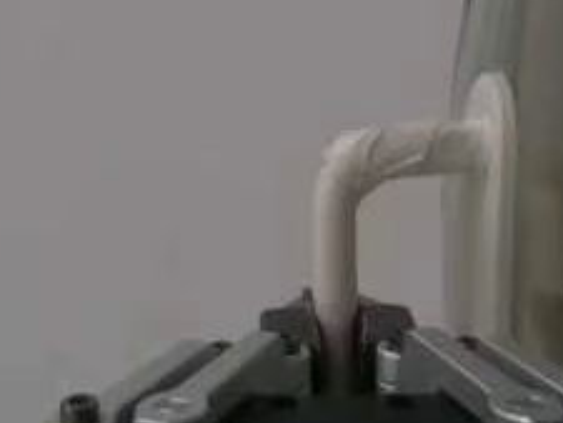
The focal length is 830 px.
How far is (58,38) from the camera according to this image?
0.508m

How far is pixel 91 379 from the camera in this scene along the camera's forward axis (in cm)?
50.5

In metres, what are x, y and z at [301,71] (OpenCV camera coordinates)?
(0.013, -0.089, 0.516)

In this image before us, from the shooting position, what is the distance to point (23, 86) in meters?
0.506

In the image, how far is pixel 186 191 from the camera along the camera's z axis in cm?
50.8

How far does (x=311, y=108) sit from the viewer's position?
0.515 m

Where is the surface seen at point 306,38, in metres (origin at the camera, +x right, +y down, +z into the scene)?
(0.016, -0.110, 0.516)

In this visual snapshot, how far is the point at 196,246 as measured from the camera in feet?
1.660

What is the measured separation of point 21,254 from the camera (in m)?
0.501

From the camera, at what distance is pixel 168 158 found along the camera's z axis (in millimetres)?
508

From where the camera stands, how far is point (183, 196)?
507mm

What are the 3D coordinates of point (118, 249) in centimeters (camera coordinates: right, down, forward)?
(-9.8, 2.2, 50.4)
